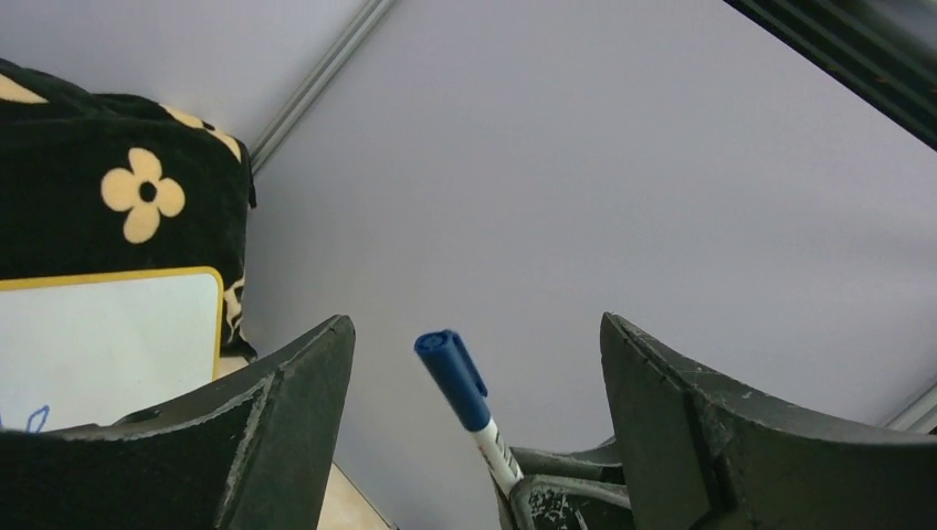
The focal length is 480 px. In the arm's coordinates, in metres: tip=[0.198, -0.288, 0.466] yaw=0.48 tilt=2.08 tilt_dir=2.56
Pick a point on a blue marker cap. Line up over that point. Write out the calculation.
Blue marker cap: pixel (440, 347)
Going straight down, the gripper lands at: (451, 354)
Offset right in the picture ≈ -0.004 m
Offset up in the picture ≈ 0.000 m
Picture right, in the arm's axes = (cos(yaw), sin(yaw)) = (cos(0.48), sin(0.48)) = (0.887, 0.462)
Picture up, in the arm's axes = (-sin(yaw), cos(yaw)) = (-0.462, 0.887)
Move = offset right × picture right + offset up × picture up = -0.004 × (0.887, 0.462) + 0.000 × (-0.462, 0.887) = (-0.004, -0.002) m
Goal = tip + move = (0.198, -0.288) + (-0.004, -0.002) = (0.194, -0.290) m
Distance to move = √((-0.004)² + (-0.002)²) = 0.004 m
Lined up to begin with (within 0.02 m)? 0.004 < 0.02, so yes
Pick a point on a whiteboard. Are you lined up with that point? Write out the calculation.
Whiteboard: pixel (108, 336)
Going straight down, the gripper lands at: (451, 354)
Offset right in the picture ≈ -0.166 m
Offset up in the picture ≈ 0.205 m
Picture right, in the arm's axes = (cos(yaw), sin(yaw)) = (cos(0.48), sin(0.48)) = (0.887, 0.462)
Picture up, in the arm's axes = (-sin(yaw), cos(yaw)) = (-0.462, 0.887)
Move = offset right × picture right + offset up × picture up = -0.166 × (0.887, 0.462) + 0.205 × (-0.462, 0.887) = (-0.242, 0.105) m
Goal = tip + move = (0.198, -0.288) + (-0.242, 0.105) = (-0.044, -0.183) m
Distance to move = √((-0.242)² + 0.105²) = 0.264 m
Lined up (within 0.02 m)? 0.264 ≥ 0.02, so no
